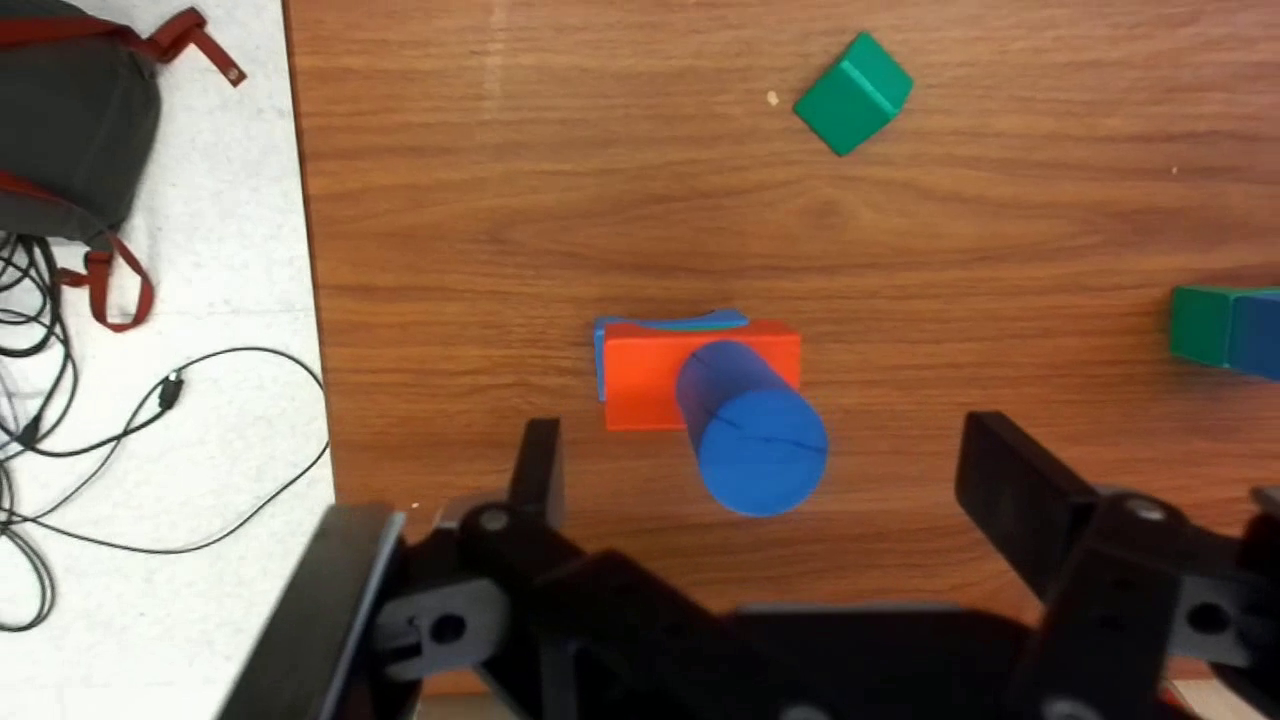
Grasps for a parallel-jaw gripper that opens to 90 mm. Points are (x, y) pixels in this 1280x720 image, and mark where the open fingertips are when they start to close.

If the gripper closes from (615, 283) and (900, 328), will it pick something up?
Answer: No

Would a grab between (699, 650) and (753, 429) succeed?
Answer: No

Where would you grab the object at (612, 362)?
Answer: [[707, 321], [707, 506]]

